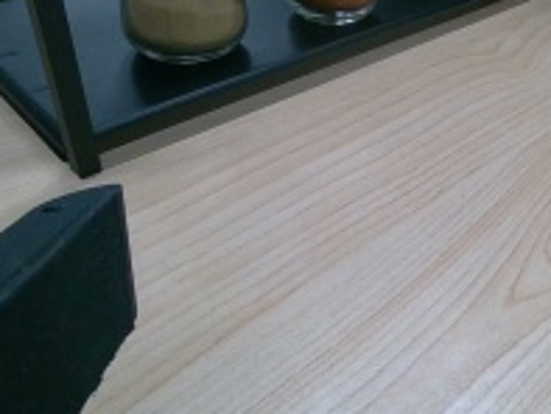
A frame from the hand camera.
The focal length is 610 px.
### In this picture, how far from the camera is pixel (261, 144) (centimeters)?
I'd say 32.6cm.

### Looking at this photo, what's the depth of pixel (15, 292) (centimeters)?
Estimated at 7.5cm.

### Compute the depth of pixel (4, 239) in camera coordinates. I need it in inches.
I'd estimate 3.4in.

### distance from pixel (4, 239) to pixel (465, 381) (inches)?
They're about 6.7in apart.

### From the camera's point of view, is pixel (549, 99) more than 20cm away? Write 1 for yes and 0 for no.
1

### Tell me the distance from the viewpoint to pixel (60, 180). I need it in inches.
I'd estimate 11.8in.

